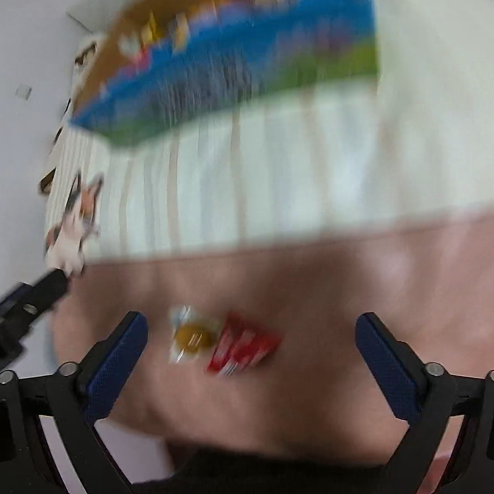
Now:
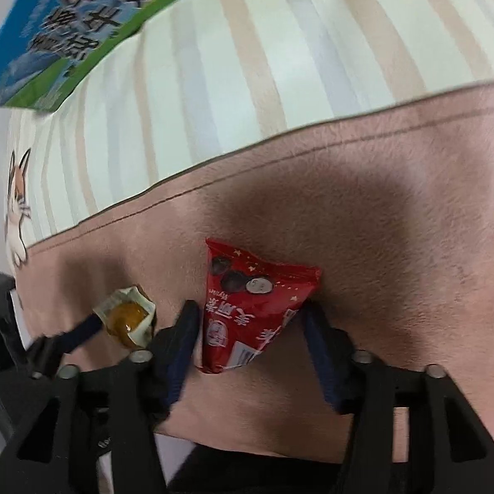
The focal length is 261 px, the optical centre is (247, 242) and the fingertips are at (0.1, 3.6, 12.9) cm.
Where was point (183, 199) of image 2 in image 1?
[264, 256]
